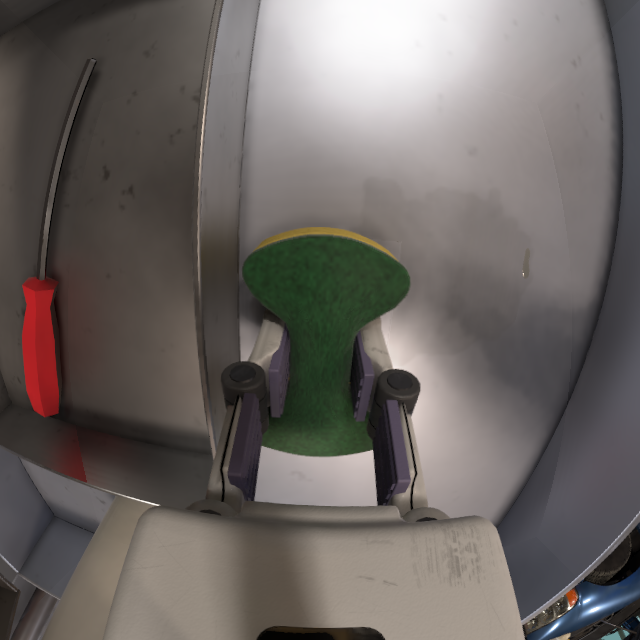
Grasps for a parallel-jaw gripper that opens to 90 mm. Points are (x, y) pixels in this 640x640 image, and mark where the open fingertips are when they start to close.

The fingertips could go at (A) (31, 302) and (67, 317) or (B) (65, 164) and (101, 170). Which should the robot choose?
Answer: A

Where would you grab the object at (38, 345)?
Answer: [[35, 247], [65, 258]]

